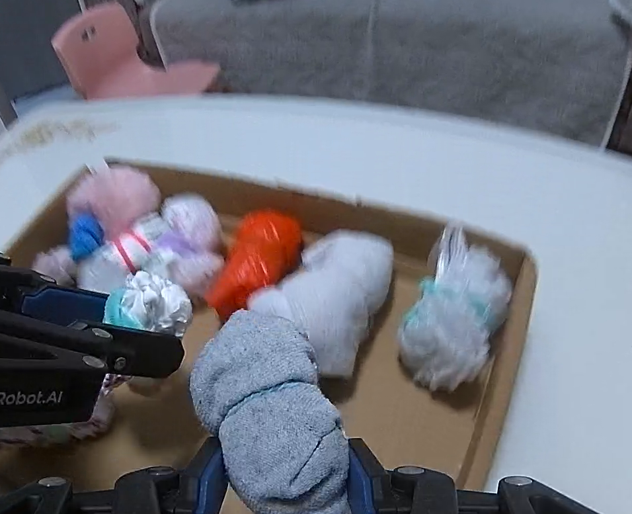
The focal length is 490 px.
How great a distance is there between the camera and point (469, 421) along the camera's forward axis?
0.202m

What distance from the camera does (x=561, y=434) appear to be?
0.633 ft

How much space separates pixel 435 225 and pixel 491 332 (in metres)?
0.065

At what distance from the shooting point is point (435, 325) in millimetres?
193

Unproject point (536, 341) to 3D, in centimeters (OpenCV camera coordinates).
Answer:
(11.2, 3.9, 22.8)

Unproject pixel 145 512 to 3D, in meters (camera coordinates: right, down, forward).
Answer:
(-0.030, 0.043, 0.073)

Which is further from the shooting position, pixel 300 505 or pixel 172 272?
pixel 172 272

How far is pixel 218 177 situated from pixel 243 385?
0.582 ft

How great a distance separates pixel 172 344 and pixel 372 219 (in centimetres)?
12.9

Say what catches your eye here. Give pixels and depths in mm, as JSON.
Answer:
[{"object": "pale sock roll", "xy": [335, 297], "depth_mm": 204}, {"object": "grey sock roll", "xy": [276, 416], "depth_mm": 124}]

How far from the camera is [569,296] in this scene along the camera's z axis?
9.64 inches

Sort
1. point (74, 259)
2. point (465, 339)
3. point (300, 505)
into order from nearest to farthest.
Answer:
point (300, 505) → point (465, 339) → point (74, 259)

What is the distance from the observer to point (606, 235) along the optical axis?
0.275 m

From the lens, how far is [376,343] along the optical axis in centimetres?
23.6

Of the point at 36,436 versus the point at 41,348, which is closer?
the point at 41,348

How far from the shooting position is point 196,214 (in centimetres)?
26.3

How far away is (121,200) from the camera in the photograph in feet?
0.927

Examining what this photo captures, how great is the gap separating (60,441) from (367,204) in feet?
0.647
